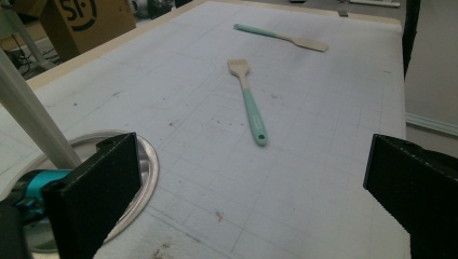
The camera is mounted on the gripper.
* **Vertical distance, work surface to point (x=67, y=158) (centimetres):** 4.3
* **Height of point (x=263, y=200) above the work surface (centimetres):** 0.0
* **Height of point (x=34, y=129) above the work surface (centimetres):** 7.9
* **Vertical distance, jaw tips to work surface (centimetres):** 11.2
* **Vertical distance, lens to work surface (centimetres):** 19.6
